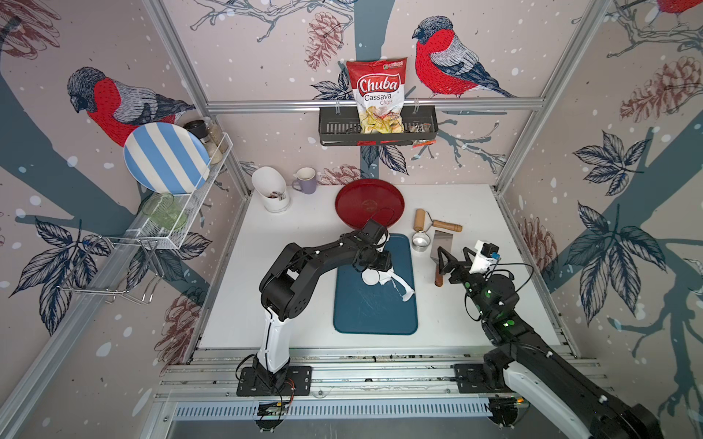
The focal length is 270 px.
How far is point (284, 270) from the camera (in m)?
0.543
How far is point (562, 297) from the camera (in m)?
0.913
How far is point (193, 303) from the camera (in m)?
0.900
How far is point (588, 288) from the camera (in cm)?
80.8
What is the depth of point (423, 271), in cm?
96.5
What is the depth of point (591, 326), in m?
0.801
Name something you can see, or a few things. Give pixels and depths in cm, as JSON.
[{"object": "wooden dough roller", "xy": [419, 214], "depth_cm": 111.5}, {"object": "spice jar dark lid", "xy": [199, 130], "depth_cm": 80.3}, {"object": "spice jar silver lid", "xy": [216, 143], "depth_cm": 86.8}, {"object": "green glass cup", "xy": [163, 209], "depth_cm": 71.9}, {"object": "aluminium base rail", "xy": [348, 385], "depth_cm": 74.5}, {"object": "white cutlery holder", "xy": [270, 183], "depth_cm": 109.8}]
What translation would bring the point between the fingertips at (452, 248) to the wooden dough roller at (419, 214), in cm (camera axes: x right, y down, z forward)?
-2.7, -9.7, 31.9
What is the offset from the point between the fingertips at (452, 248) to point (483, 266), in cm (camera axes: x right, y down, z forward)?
4.3, 3.3, -10.6
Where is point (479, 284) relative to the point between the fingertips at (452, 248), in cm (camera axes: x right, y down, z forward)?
3.0, 7.8, -11.2
